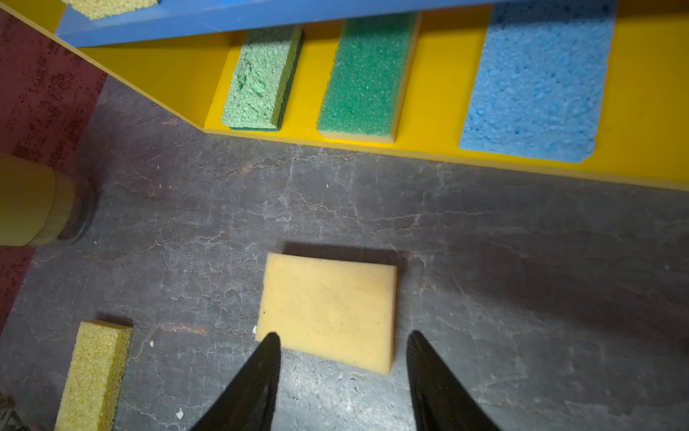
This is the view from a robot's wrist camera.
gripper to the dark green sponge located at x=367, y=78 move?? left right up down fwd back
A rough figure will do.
3 cm right, 9 cm up and 17 cm forward to get there.

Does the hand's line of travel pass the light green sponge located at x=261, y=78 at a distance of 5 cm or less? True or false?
False

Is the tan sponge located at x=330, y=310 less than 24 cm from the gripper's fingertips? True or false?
True

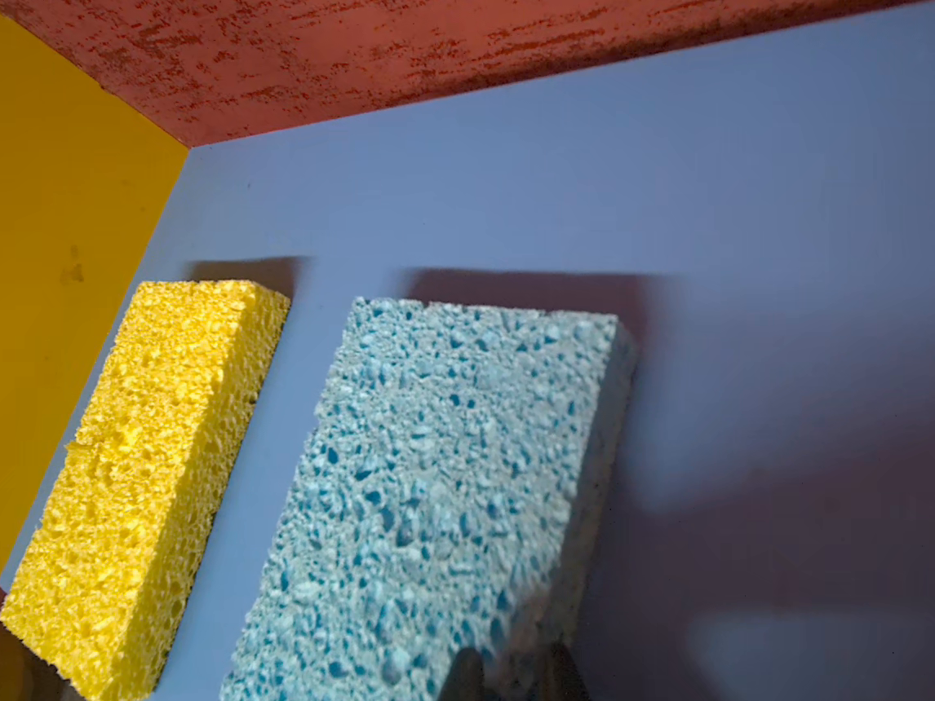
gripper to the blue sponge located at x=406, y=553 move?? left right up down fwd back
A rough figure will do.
2 cm left, 1 cm up and 2 cm forward to get there.

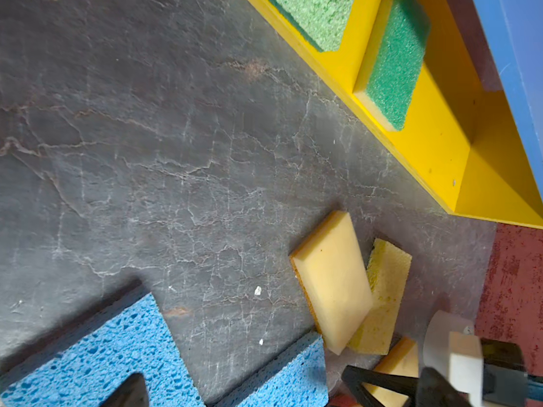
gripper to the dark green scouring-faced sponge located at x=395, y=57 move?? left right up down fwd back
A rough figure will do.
11 cm right, 6 cm up and 27 cm forward to get there.

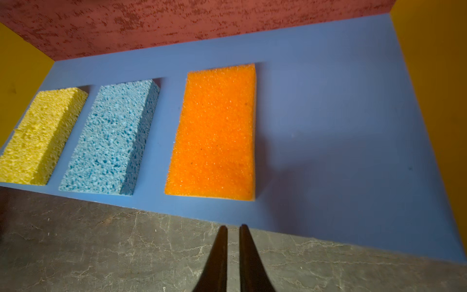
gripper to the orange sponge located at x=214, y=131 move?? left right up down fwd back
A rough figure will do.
1 cm left, 3 cm up and 7 cm forward to get there.

